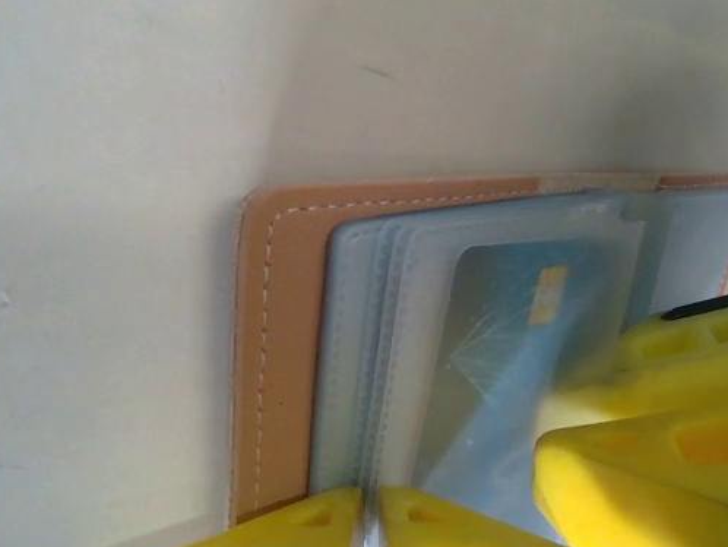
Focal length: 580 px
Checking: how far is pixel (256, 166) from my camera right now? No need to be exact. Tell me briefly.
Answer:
70 millimeters, roughly.
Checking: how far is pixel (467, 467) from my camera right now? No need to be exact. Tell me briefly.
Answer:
105 millimeters, roughly.
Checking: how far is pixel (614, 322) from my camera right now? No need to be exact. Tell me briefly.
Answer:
128 millimeters, roughly.
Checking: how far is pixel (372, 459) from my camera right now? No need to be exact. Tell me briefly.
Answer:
88 millimeters, roughly.
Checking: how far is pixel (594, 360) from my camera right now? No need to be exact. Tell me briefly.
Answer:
124 millimeters, roughly.
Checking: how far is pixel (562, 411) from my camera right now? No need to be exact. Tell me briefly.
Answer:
116 millimeters, roughly.
